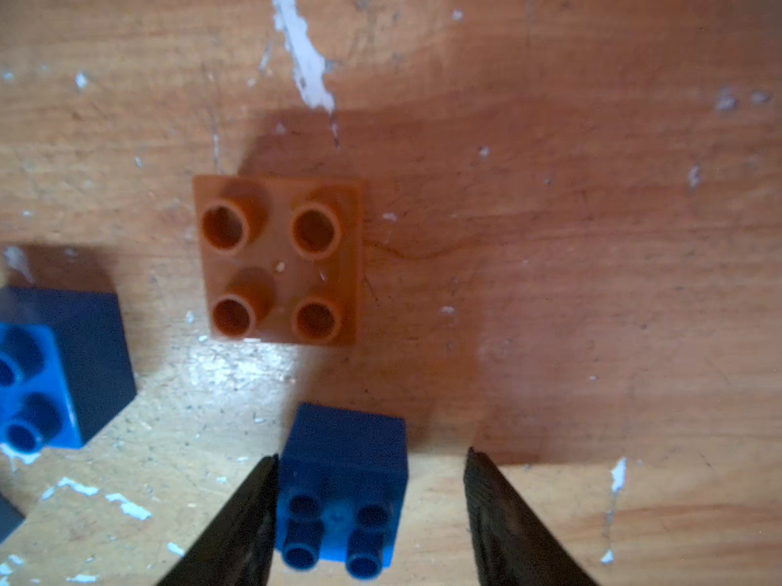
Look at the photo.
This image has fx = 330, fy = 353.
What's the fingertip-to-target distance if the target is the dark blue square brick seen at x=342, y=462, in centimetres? Approximately 2.1 cm
